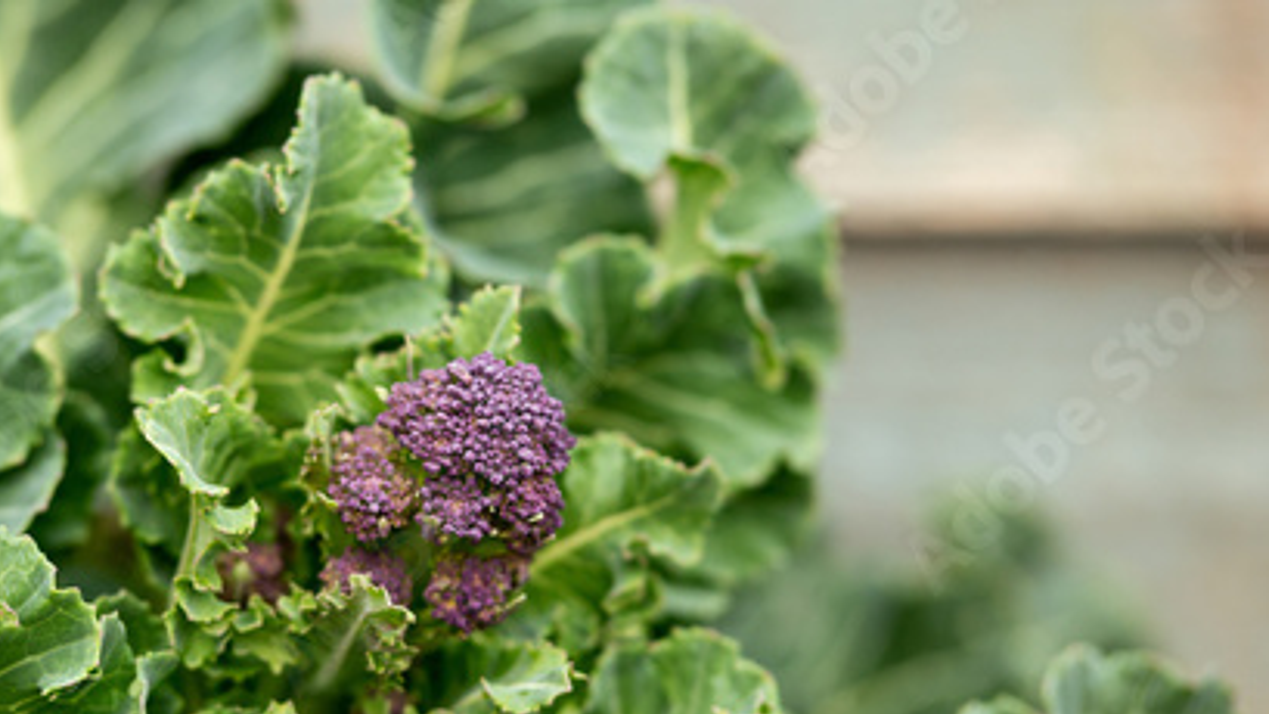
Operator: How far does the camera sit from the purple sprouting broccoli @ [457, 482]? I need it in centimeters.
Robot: Measured from the camera, the purple sprouting broccoli @ [457, 482] is 62.5 centimeters away.
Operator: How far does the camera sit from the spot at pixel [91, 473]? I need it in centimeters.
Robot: Measured from the camera, the spot at pixel [91, 473] is 72.8 centimeters away.
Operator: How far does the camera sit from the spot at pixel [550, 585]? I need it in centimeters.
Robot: Measured from the camera, the spot at pixel [550, 585] is 70.3 centimeters away.
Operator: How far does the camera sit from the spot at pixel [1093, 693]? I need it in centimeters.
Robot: Measured from the camera, the spot at pixel [1093, 693] is 76.3 centimeters away.
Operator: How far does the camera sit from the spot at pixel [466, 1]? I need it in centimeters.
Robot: Measured from the camera, the spot at pixel [466, 1] is 80.4 centimeters away.
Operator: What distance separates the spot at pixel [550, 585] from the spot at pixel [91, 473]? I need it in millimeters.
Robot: In the real scene, the spot at pixel [550, 585] and the spot at pixel [91, 473] are separated by 148 millimeters, point to point.
